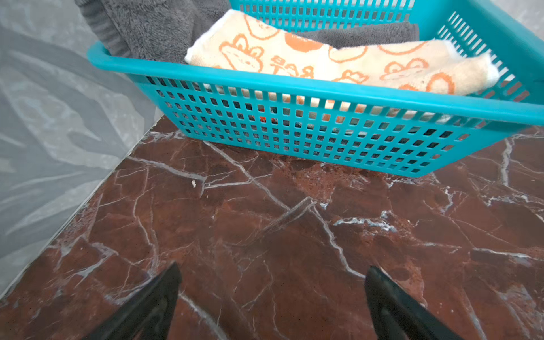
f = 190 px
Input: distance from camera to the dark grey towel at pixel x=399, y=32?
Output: 25.1 centimetres
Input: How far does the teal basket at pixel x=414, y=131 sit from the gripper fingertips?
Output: 14.2 centimetres
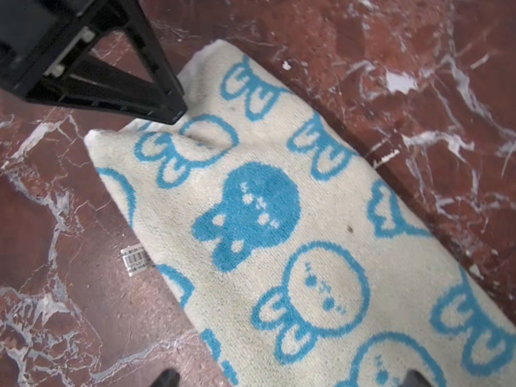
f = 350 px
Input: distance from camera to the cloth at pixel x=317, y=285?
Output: 19.9 centimetres
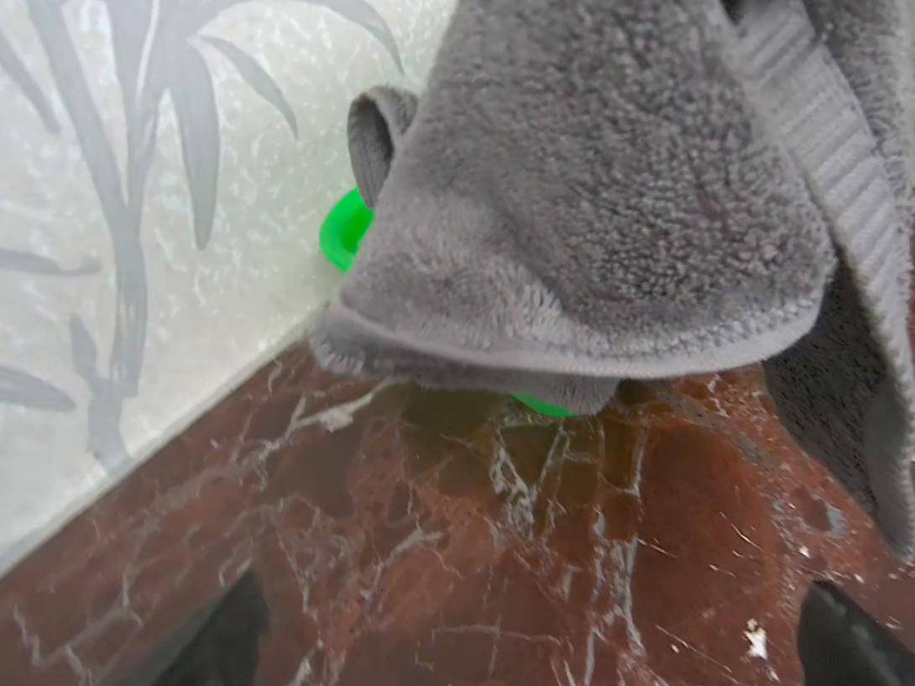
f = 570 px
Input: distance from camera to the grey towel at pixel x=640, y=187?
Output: 9.8 centimetres
